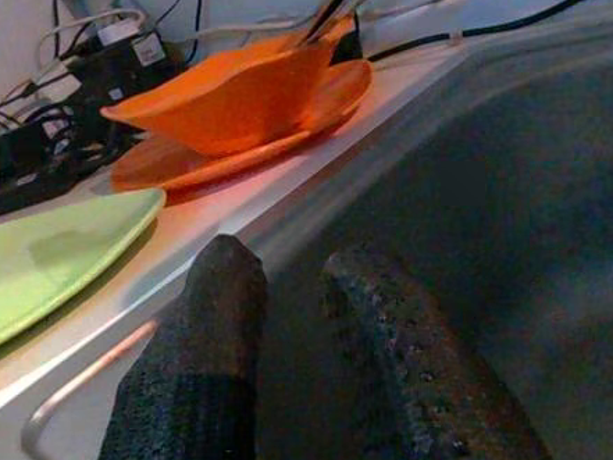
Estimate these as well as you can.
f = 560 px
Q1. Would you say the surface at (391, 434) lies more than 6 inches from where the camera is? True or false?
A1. False

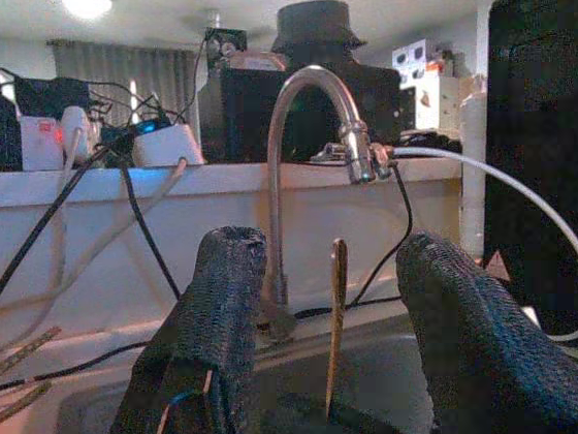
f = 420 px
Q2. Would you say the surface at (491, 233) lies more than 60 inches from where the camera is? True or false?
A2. False

